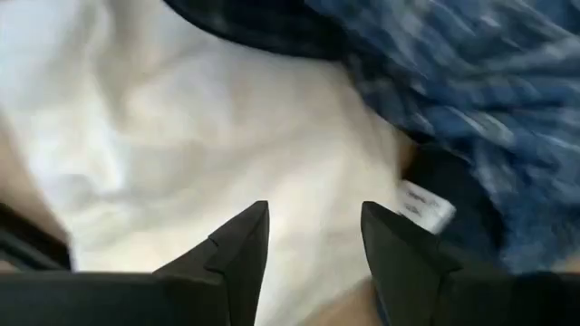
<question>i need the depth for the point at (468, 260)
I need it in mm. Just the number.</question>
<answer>65</answer>
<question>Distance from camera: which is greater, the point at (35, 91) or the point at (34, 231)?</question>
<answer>point at (34, 231)</answer>
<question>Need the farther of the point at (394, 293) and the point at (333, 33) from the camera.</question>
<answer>point at (333, 33)</answer>
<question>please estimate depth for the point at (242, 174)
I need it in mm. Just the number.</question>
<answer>191</answer>
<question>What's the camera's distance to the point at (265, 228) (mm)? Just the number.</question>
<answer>98</answer>
